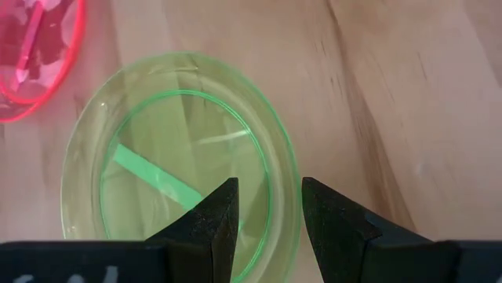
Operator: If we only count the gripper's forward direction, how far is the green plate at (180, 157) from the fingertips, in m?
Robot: 0.042 m.
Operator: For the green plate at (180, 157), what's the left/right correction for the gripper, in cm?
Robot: 5.1 cm left.
